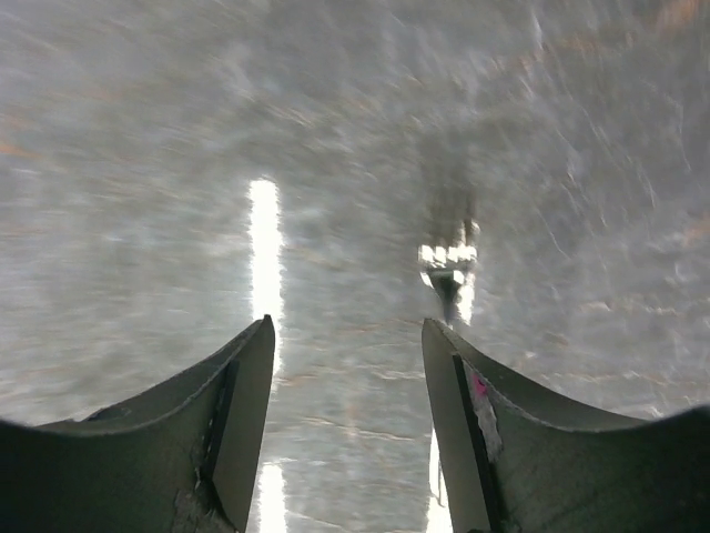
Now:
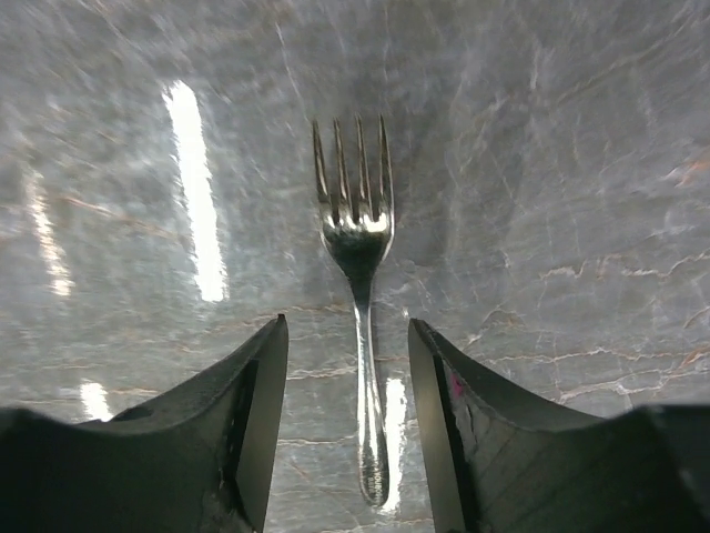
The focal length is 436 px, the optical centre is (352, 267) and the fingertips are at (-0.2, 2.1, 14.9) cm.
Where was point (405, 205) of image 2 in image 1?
[482, 249]
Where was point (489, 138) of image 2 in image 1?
[541, 206]
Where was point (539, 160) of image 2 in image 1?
[577, 222]
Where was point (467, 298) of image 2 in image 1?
[525, 321]
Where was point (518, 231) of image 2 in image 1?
[563, 272]
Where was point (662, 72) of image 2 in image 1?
[660, 170]
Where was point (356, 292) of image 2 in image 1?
[444, 311]
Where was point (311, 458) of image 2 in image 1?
[394, 452]
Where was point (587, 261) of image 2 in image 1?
[617, 298]
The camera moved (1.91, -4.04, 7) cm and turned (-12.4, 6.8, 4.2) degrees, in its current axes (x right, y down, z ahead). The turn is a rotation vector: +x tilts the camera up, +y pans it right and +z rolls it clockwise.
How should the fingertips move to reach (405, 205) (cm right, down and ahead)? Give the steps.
Match in image 1: (482, 249)
Lens distortion: small
Corrected for the turn = (482, 249) rotated by (12.4, -6.8, -4.2) degrees = (426, 146)
Parallax in y = 146 - 205 = -59 px
Pixels from centre = 146 - 267 = -121 px
Depth = (focal length * move down - pixels from centre * move ahead) / parallax = (436 * (-4.04) - (-121) * 7) / (-59) = (-1761.44 - (-847)) / (-59) = -914.44 / (-59) = 15.5 cm
Right of the camera = (x - centre x) * depth / focal length = (405 - 352) * 15.5 / 436 = 1.9 cm
Down from the camera = (y - centre y) * depth / focal length = (205 - 267) * 15.5 / 436 = -2.2 cm
Offset = (right, down, depth) - fingertips = (1.9, -2.2, 15.5) - (-0.2, 2.1, 14.9) = (2.1, -4.3, 0.6) cm
Between the fingers? no
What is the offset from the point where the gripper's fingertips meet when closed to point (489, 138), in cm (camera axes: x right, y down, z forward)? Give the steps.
Match in image 1: (541, 206)
Lens distortion: small
Corrected for the turn = (541, 206) rotated by (12.4, -6.8, -4.2) degrees = (483, 98)
Parallax in y = 98 - 138 = -40 px
Pixels from centre = 98 - 267 = -169 px
Depth = (focal length * move down - pixels from centre * move ahead) / parallax = (436 * (-4.04) - (-169) * 7) / (-40) = (-1761.44 - (-1183)) / (-40) = -578.44 / (-40) = 14.5 cm
Right of the camera = (x - centre x) * depth / focal length = (489 - 352) * 14.5 / 436 = 4.6 cm
Down from the camera = (y - centre y) * depth / focal length = (138 - 267) * 14.5 / 436 = -4.3 cm
Offset = (right, down, depth) - fingertips = (4.6, -4.3, 14.5) - (-0.2, 2.1, 14.9) = (4.8, -6.4, -0.4) cm
Between the fingers? no
